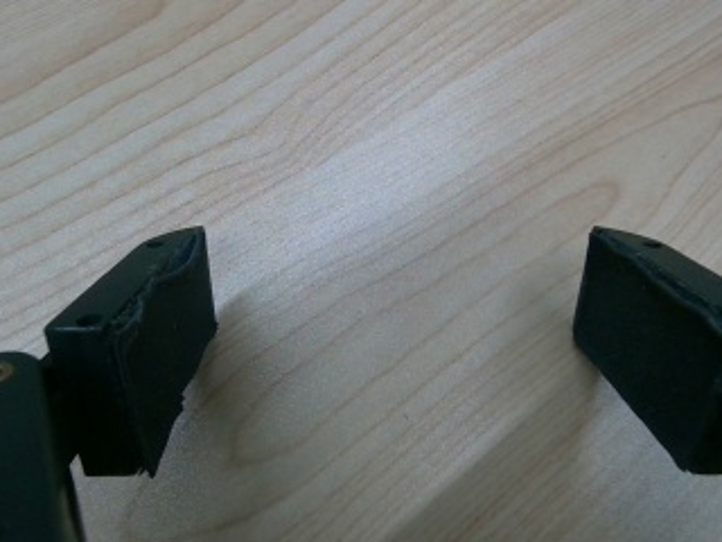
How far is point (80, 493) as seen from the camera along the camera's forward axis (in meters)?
0.089

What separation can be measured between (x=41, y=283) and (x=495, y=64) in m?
0.125

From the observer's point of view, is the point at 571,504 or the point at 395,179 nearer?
the point at 571,504

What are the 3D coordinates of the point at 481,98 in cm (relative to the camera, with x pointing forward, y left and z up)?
(12.8, -3.2, 4.5)

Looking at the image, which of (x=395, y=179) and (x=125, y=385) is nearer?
(x=125, y=385)

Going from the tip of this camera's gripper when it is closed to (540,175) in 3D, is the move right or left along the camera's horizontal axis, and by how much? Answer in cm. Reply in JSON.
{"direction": "right", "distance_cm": 3.3}

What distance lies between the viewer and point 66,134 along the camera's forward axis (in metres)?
0.123

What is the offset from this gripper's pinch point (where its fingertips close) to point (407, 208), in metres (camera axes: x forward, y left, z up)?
(0.003, -0.001, 0.016)

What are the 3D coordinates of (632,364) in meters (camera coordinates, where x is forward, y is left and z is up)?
(0.076, -0.042, -0.015)

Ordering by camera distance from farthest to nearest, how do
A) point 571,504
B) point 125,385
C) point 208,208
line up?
point 208,208, point 571,504, point 125,385

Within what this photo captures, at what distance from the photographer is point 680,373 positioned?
0.067 metres

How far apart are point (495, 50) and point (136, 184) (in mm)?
101

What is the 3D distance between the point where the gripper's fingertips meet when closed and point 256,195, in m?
0.040

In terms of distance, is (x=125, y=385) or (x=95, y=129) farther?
(x=95, y=129)

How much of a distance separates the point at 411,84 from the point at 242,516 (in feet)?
0.355

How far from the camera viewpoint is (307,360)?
10.0 cm

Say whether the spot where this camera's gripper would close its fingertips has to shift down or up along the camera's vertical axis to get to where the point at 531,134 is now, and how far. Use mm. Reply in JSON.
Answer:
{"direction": "up", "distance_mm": 36}

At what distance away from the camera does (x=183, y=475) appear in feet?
0.298

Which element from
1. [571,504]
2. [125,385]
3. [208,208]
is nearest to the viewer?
[125,385]

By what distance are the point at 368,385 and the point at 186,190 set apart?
6.3 centimetres

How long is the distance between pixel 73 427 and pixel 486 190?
94 mm

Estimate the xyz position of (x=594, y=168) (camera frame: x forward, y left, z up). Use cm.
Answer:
(11.9, -5.7, 2.5)

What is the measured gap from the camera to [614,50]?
0.444ft

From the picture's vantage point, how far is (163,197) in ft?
0.379

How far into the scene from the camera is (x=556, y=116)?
0.126 metres

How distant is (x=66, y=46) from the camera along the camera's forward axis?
13.5 cm
